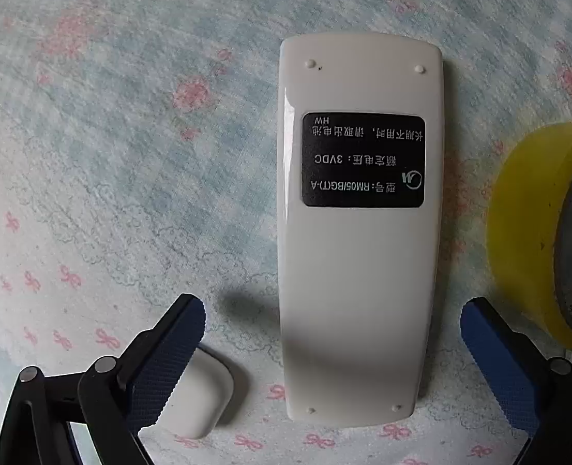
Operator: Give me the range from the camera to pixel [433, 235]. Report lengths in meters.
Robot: Approximately 0.097 meters.
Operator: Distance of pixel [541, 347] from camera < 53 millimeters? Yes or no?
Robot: No.
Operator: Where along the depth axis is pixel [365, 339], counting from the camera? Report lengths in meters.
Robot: Approximately 0.109 meters.
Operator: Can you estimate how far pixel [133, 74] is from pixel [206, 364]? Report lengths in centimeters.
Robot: Approximately 12.8 centimeters.
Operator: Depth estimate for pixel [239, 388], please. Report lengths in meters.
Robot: Approximately 0.137 meters.
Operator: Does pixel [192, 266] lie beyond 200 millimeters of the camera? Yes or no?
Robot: No.
